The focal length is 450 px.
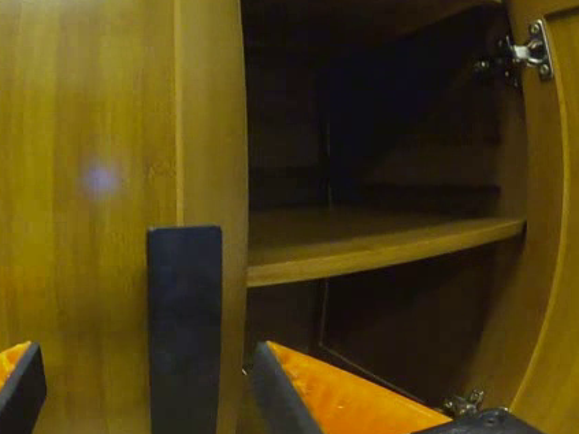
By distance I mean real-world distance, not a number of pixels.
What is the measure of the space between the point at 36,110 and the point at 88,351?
0.407 ft

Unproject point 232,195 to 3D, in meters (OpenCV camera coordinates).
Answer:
(-0.026, -0.011, 0.195)

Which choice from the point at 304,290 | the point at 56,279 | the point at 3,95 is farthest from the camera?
the point at 304,290

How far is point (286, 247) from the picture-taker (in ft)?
0.921

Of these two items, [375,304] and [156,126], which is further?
[375,304]

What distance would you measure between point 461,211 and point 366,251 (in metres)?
0.192

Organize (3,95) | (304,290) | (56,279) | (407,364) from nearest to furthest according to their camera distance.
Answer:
(3,95) < (56,279) < (407,364) < (304,290)

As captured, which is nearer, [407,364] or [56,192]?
[56,192]

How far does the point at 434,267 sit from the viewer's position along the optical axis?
457mm

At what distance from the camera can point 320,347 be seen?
2.188 feet

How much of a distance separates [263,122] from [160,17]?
38.0 cm

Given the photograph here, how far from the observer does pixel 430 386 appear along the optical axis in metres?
0.458

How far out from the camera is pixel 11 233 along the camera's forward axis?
15.2 cm

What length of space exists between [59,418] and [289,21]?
39.7 centimetres

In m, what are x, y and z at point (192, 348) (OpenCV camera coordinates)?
(-0.034, 0.059, 0.162)

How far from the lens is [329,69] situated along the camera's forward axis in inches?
22.05

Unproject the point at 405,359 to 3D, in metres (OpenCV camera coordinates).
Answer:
(0.152, 0.196, 0.502)

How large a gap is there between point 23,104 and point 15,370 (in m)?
0.119

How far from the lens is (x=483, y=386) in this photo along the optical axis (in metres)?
0.380

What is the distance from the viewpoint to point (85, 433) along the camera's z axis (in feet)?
0.595

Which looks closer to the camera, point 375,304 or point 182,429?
point 182,429

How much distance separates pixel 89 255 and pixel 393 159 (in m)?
0.398

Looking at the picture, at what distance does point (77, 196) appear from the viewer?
164mm
